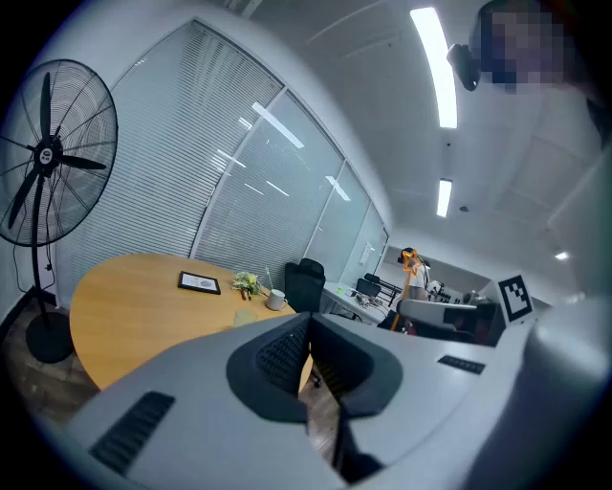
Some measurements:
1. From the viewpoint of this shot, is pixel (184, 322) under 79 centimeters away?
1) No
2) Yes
2
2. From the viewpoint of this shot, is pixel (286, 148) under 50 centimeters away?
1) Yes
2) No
2
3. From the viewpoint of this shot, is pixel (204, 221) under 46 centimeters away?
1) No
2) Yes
1
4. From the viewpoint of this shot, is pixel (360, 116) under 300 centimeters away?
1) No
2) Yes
2
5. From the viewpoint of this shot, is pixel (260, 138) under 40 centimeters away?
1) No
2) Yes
1
